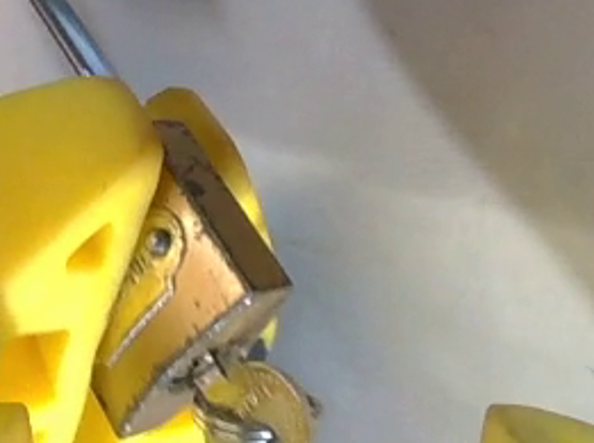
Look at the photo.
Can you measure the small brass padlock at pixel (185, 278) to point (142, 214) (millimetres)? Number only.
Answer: 9
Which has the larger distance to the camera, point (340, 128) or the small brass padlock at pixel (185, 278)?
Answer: point (340, 128)
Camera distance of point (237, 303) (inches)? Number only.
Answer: 3.8
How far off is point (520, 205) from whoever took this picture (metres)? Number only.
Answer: 0.108
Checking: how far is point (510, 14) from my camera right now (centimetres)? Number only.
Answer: 10.0
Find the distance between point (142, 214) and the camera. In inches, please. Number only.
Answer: 3.9
